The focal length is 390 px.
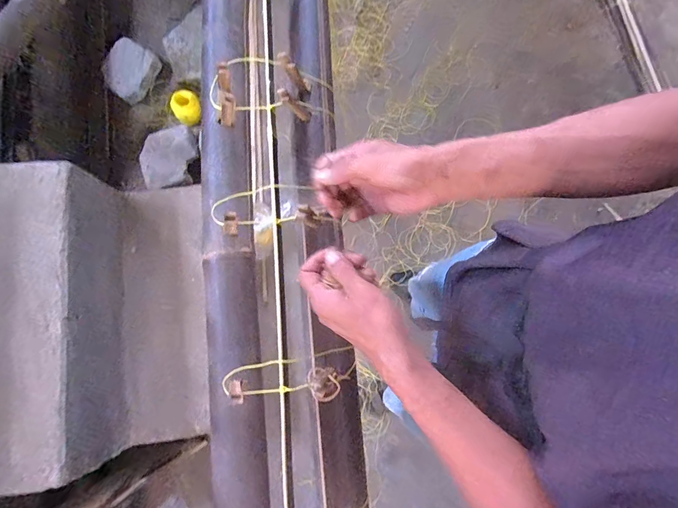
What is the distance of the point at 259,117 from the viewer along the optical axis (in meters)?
0.48

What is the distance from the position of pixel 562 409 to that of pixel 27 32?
1.65 m

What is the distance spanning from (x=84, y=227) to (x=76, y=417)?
49.1 cm

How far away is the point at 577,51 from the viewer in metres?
1.54

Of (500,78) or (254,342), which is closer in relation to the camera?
(254,342)

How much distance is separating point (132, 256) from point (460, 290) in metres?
0.99

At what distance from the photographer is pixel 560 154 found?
32.8cm

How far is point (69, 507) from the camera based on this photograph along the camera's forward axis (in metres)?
1.03

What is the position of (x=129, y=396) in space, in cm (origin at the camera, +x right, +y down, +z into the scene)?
(-55.6, 38.0, 102.8)

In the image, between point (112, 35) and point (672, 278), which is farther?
point (112, 35)

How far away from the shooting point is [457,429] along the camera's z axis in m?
0.31

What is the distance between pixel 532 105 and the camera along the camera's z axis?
1583mm

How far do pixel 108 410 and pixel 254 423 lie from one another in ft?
2.52

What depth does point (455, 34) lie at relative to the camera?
5.030 feet

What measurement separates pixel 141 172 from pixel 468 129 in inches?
50.48

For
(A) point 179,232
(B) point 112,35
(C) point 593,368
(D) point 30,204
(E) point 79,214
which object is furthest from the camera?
(B) point 112,35

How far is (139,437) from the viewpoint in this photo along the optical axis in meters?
1.04

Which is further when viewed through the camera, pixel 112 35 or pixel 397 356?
pixel 112 35

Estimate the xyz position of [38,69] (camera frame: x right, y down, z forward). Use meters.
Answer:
(-0.954, -0.586, 1.225)

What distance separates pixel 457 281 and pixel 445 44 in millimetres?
1378

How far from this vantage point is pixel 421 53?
1494mm

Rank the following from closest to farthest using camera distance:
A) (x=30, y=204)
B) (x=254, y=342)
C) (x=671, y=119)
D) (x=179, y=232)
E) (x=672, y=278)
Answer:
(x=672, y=278) → (x=671, y=119) → (x=254, y=342) → (x=30, y=204) → (x=179, y=232)

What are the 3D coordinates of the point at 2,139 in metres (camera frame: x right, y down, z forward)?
(-0.994, -0.337, 1.140)
